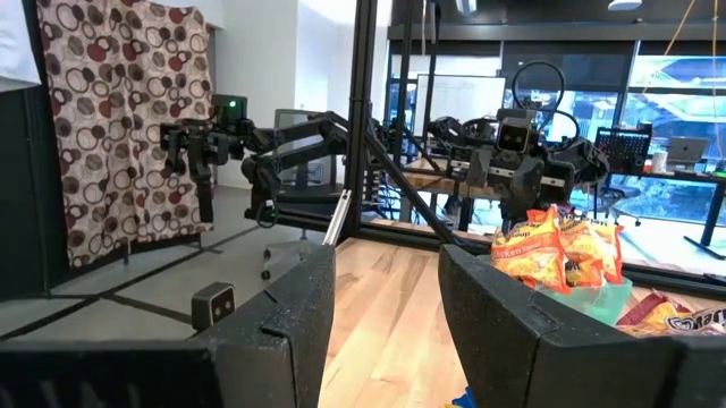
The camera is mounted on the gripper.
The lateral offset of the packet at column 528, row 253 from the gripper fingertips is 20.7 cm right.
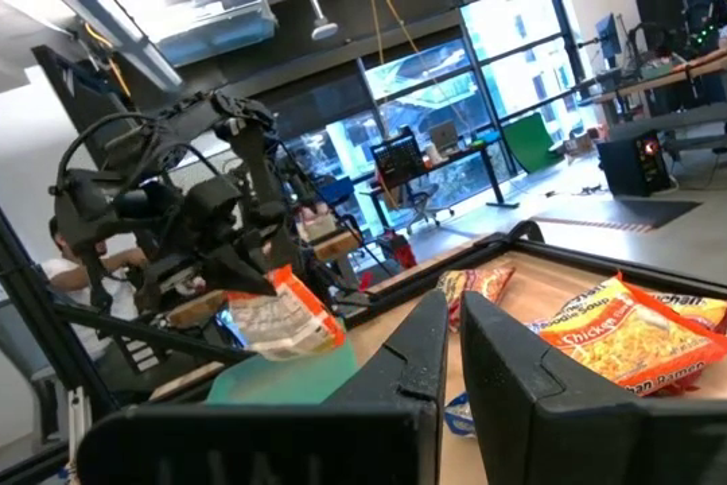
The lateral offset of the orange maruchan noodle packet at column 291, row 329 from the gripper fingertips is 15.8 cm left.
